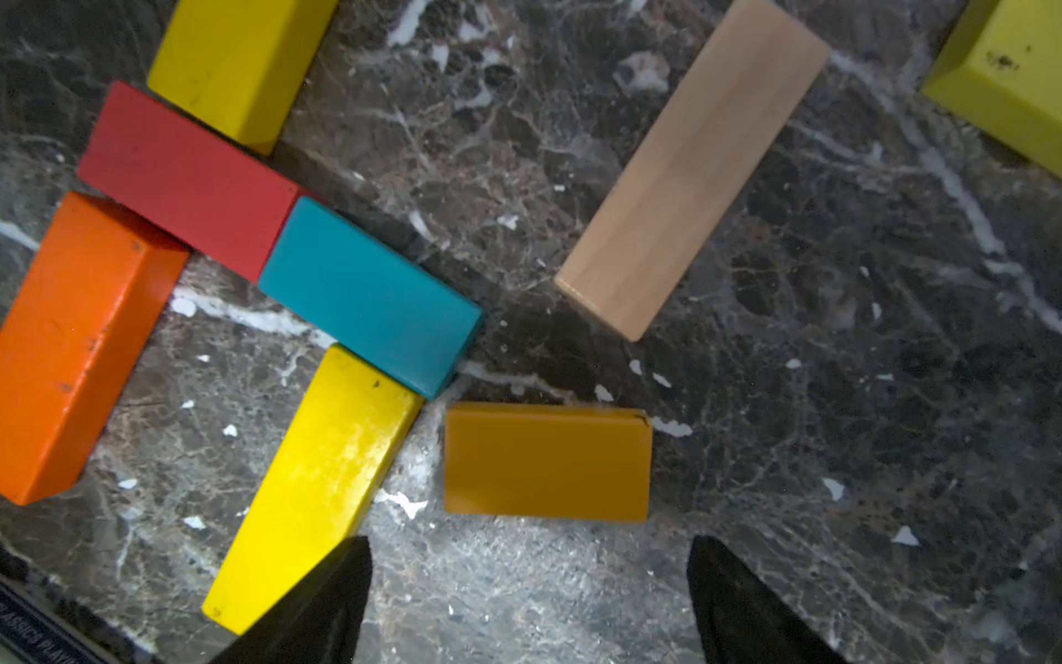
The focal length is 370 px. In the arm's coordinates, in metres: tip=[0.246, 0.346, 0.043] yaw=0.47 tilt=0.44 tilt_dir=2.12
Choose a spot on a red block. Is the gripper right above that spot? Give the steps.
Red block: at (156, 162)
Spot straight below the gripper: (529, 523)
Offset right in the image ≈ -0.108 m
Offset up in the image ≈ 0.096 m
Image right, in the arm's axes = (cos(yaw), sin(yaw)) = (cos(0.47), sin(0.47)) = (0.892, 0.453)
Image up, in the arm's axes = (-sin(yaw), cos(yaw)) = (-0.453, 0.892)
Move = offset right · image right + offset up · image up = -0.108 · (0.892, 0.453) + 0.096 · (-0.453, 0.892) = (-0.140, 0.037) m
New position = tip + move = (0.246, 0.346) + (-0.140, 0.037) = (0.106, 0.383) m
Length of the move = √((-0.140)² + 0.037²) = 0.145 m
Lined up (within 0.02 m)? 0.145 ≥ 0.02, so no
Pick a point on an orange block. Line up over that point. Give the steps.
Orange block: at (108, 264)
Spot straight below the gripper: (529, 523)
Offset right in the image ≈ -0.125 m
Offset up in the image ≈ 0.070 m
Image right, in the arm's axes = (cos(yaw), sin(yaw)) = (cos(0.47), sin(0.47)) = (0.892, 0.453)
Image up, in the arm's axes = (-sin(yaw), cos(yaw)) = (-0.453, 0.892)
Move = offset right · image right + offset up · image up = -0.125 · (0.892, 0.453) + 0.070 · (-0.453, 0.892) = (-0.143, 0.006) m
New position = tip + move = (0.246, 0.346) + (-0.143, 0.006) = (0.103, 0.352) m
Length of the move = √((-0.143)² + 0.006²) = 0.143 m
Already lined up (within 0.02 m)? 0.143 ≥ 0.02, so no
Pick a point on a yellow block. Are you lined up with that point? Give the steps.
Yellow block: at (355, 413)
Spot straight below the gripper: (529, 523)
Offset right in the image ≈ -0.052 m
Offset up in the image ≈ 0.030 m
Image right, in the arm's axes = (cos(yaw), sin(yaw)) = (cos(0.47), sin(0.47)) = (0.892, 0.453)
Image up, in the arm's axes = (-sin(yaw), cos(yaw)) = (-0.453, 0.892)
Move = offset right · image right + offset up · image up = -0.052 · (0.892, 0.453) + 0.030 · (-0.453, 0.892) = (-0.060, 0.003) m
New position = tip + move = (0.246, 0.346) + (-0.060, 0.003) = (0.186, 0.349) m
Length of the move = √((-0.060)² + 0.003²) = 0.060 m
Lined up (within 0.02 m)? 0.060 ≥ 0.02, so no
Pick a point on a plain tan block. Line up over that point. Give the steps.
Plain tan block: at (758, 65)
Spot straight below the gripper: (529, 523)
Offset right in the image ≈ 0.060 m
Offset up in the image ≈ 0.120 m
Image right, in the arm's axes = (cos(yaw), sin(yaw)) = (cos(0.47), sin(0.47)) = (0.892, 0.453)
Image up, in the arm's axes = (-sin(yaw), cos(yaw)) = (-0.453, 0.892)
Move = offset right · image right + offset up · image up = 0.060 · (0.892, 0.453) + 0.120 · (-0.453, 0.892) = (-0.001, 0.134) m
New position = tip + move = (0.246, 0.346) + (-0.001, 0.134) = (0.245, 0.480) m
Length of the move = √((-0.001)² + 0.134²) = 0.134 m
Already lined up (within 0.02 m)? 0.134 ≥ 0.02, so no
